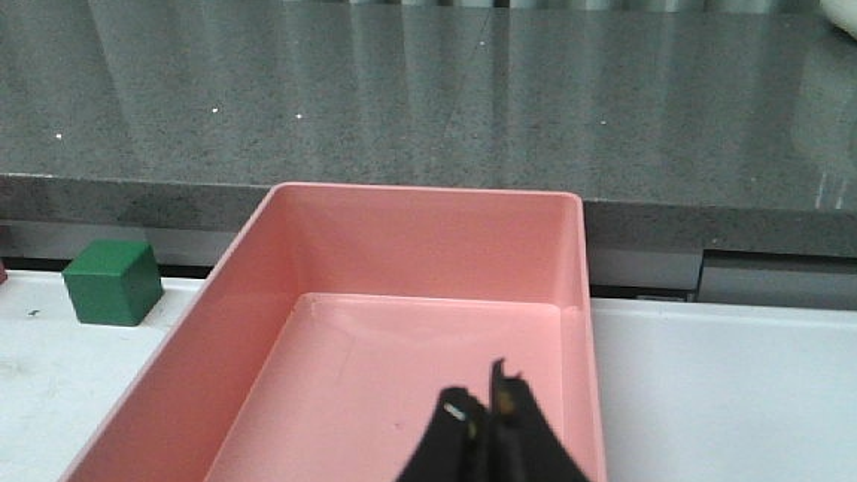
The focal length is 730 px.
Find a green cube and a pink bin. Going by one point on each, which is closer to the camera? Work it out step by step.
Green cube: pixel (114, 285), depth ≈ 56.8 cm
Pink bin: pixel (263, 432), depth ≈ 48.2 cm
Comparison: 48.2 < 56.8
Closer: pink bin
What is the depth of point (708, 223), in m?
0.577
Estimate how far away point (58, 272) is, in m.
0.656
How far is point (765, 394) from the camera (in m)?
0.523
